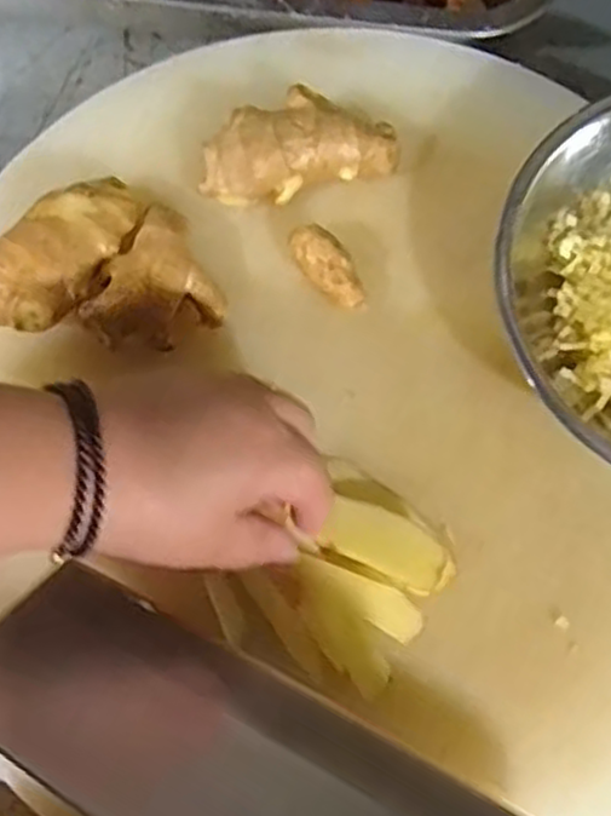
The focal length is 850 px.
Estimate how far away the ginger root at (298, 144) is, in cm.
41.3
